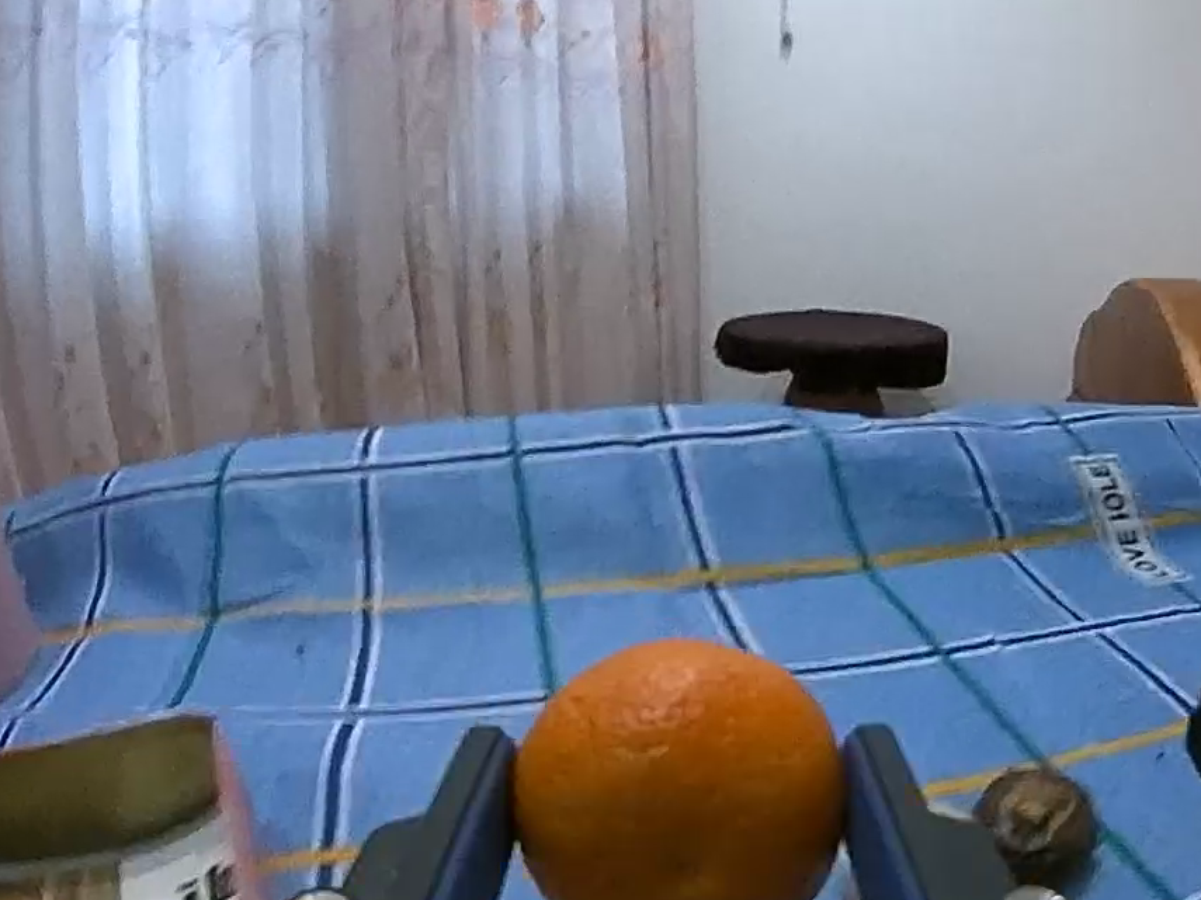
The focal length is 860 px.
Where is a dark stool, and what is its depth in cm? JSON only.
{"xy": [839, 358], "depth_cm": 202.0}
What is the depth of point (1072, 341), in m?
2.328
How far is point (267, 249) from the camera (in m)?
1.130
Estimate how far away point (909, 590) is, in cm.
38.3
